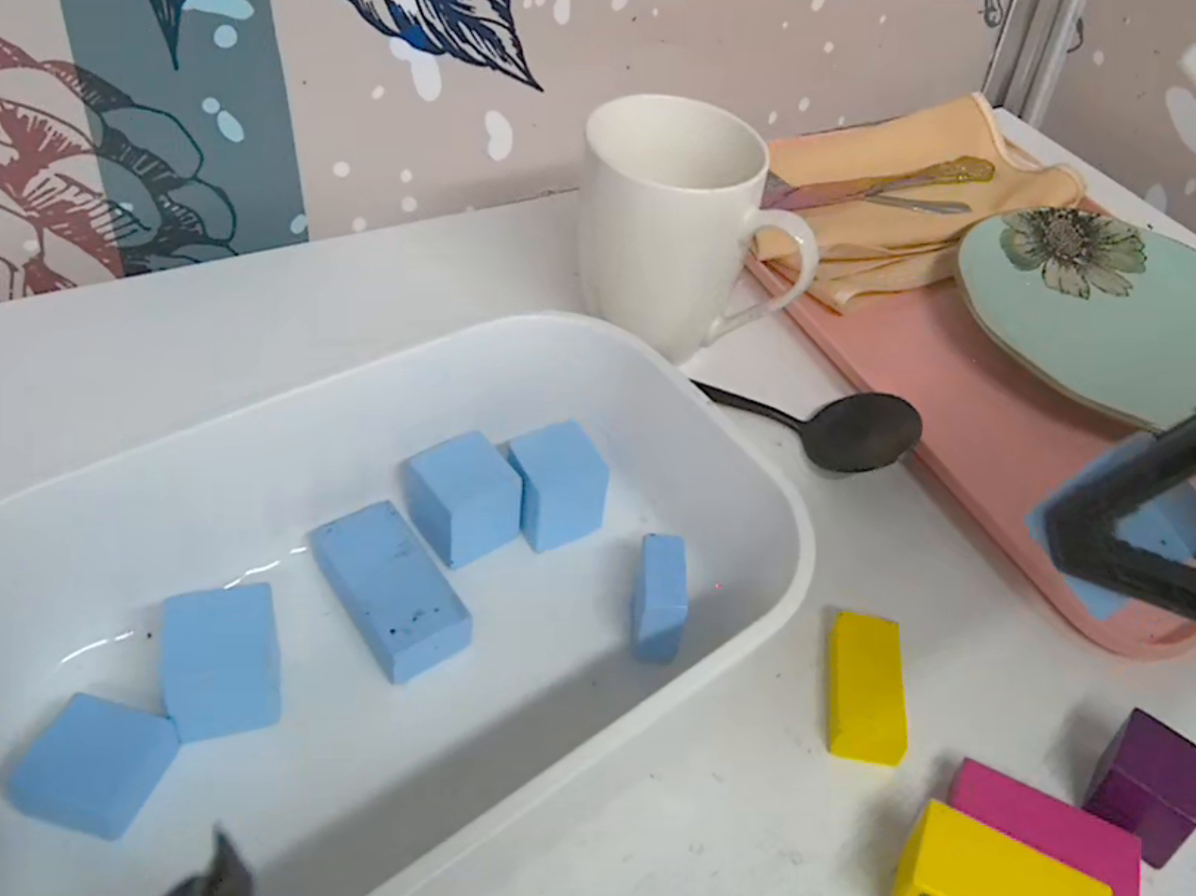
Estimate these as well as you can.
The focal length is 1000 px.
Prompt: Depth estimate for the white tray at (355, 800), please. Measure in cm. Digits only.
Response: 30.2

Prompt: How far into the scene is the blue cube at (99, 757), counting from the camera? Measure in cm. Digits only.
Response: 28.2

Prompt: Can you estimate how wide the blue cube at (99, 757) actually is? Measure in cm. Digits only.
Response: 3.6

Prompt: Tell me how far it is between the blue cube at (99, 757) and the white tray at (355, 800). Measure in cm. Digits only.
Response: 7.1

